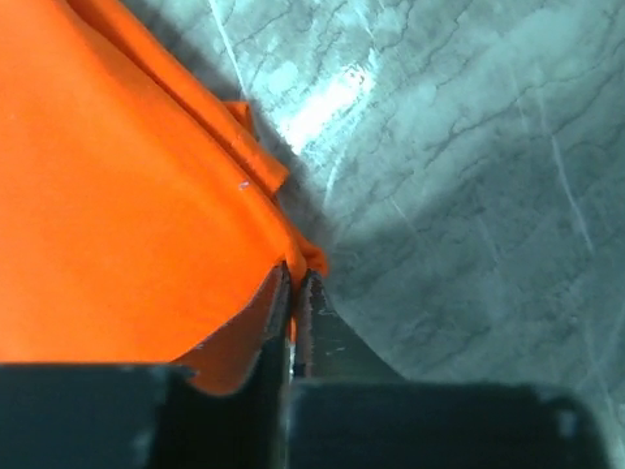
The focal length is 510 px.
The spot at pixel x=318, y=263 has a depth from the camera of 14.8 cm.
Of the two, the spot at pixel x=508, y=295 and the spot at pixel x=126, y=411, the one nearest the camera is the spot at pixel x=126, y=411.
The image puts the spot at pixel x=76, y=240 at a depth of 15.4 cm.
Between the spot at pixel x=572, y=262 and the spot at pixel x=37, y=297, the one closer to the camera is the spot at pixel x=572, y=262.
